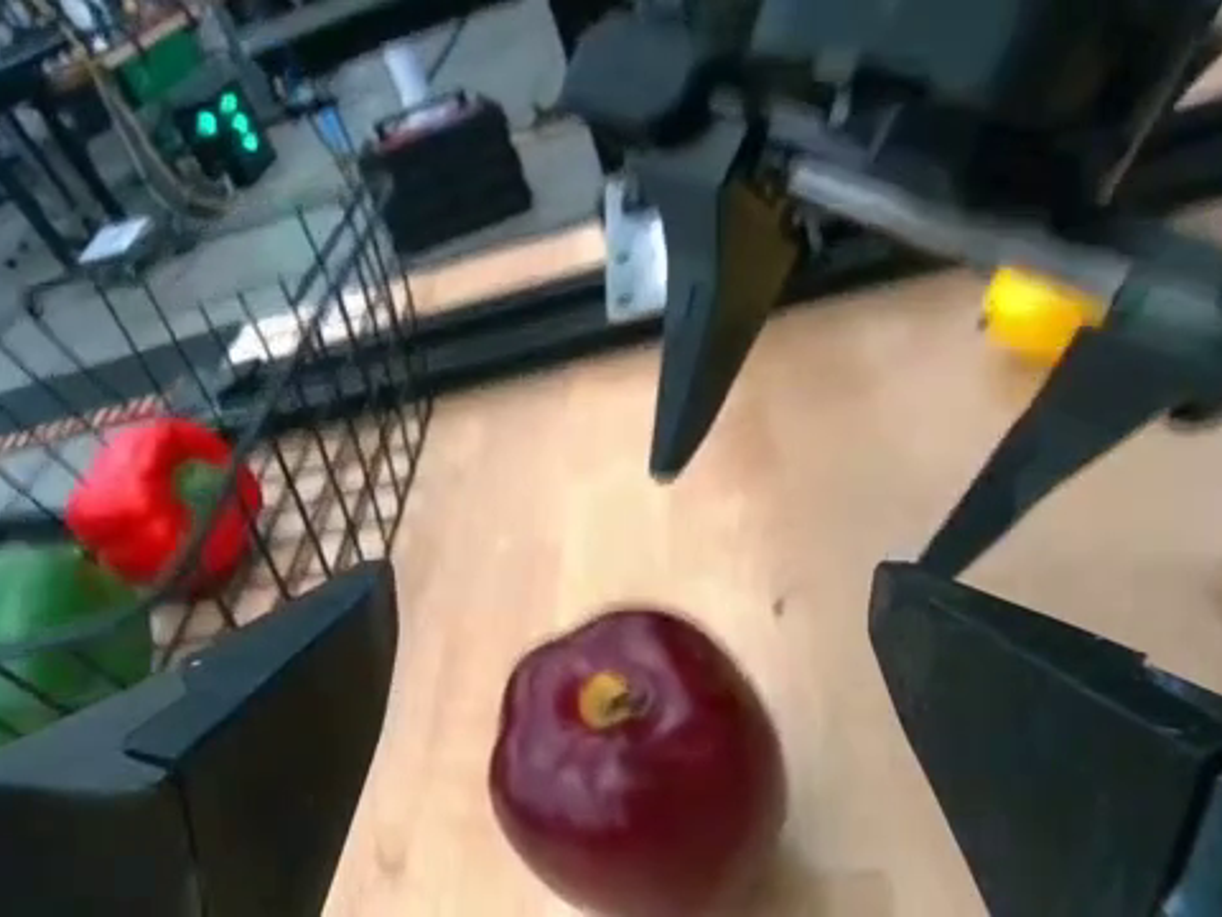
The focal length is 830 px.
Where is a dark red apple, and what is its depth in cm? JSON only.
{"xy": [640, 793], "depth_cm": 17.2}
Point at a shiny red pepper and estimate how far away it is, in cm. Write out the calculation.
Location: (151, 485)
Endpoints: (94, 457), (245, 553)
Size in pixels = sqrt((245 - 94)^2 + (553 - 457)^2) = 179 px
Physical size ≈ 7.9 cm
Depth = focal length * physical size / size in pixels = 830 * 7.9 / 179 = 36.6 cm
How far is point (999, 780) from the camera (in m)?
0.085
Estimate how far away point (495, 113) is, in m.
2.565
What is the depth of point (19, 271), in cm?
425.3
